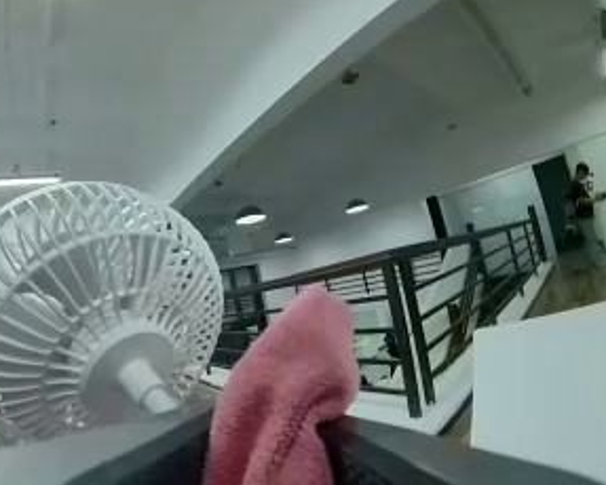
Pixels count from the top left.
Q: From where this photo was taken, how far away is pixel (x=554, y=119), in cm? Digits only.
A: 471.4
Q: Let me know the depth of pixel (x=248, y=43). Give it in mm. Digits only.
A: 2173
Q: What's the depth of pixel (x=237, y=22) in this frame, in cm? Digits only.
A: 222.6
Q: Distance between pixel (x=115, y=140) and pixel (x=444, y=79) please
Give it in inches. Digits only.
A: 197.0
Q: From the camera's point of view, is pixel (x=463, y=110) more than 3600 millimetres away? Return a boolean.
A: true
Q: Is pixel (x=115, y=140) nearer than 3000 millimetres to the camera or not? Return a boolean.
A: false
